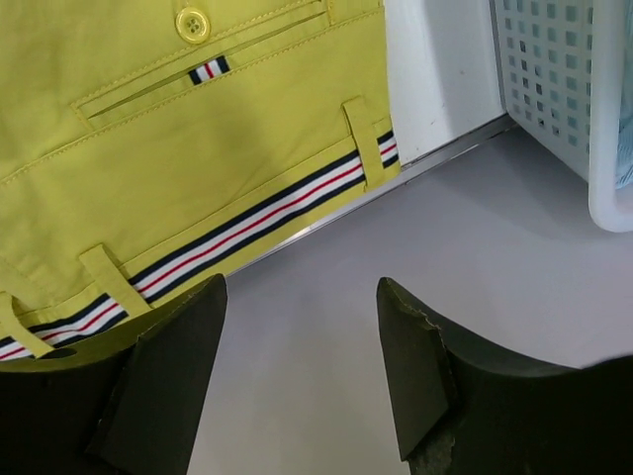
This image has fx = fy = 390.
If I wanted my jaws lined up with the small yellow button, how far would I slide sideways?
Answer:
5.3 centimetres to the left.
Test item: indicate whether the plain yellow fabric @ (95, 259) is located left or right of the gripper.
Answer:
Left.
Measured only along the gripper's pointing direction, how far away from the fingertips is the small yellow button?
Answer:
11.1 centimetres.
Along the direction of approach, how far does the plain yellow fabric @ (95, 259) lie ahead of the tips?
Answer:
3.7 centimetres.
